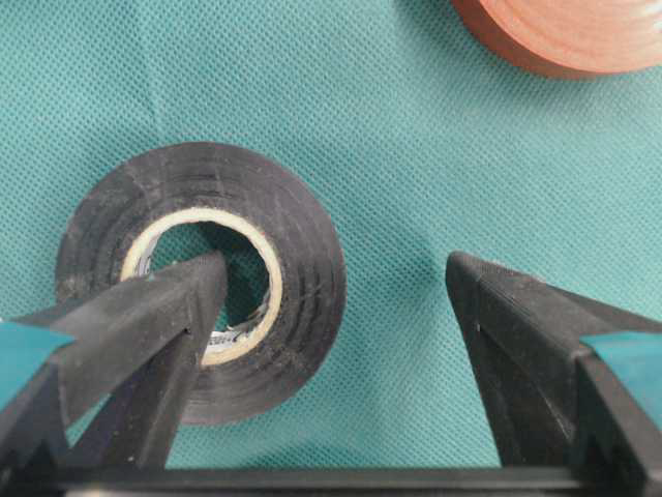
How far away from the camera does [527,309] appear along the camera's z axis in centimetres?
11.7

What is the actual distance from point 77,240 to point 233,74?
0.057 meters

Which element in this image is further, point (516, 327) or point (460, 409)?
point (460, 409)

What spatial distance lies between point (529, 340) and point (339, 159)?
0.077 meters

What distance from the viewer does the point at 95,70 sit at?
166 millimetres

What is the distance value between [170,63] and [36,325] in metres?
0.084

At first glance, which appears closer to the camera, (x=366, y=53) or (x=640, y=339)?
(x=640, y=339)

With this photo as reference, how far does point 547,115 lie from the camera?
17.4 cm

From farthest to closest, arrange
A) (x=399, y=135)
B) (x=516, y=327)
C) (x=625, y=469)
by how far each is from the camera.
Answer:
(x=399, y=135)
(x=516, y=327)
(x=625, y=469)

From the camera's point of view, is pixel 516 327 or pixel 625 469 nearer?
pixel 625 469

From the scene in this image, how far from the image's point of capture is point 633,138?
17.6 cm

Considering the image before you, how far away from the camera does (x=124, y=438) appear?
12.6 cm

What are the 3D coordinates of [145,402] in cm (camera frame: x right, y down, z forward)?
(-3.6, 3.2, 13.2)

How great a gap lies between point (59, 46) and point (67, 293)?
63 millimetres

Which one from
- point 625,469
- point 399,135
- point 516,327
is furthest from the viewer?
point 399,135

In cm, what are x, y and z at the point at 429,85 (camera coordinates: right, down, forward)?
(2.8, -4.1, 17.1)

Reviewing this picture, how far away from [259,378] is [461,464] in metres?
0.068

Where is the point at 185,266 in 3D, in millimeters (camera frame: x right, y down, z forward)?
(-31, 5, 150)

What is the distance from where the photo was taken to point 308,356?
15.6 cm

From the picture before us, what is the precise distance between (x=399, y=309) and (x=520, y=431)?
5.8 cm

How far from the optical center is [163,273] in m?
0.143

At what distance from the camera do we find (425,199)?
175 mm

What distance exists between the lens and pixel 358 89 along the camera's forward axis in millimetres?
170
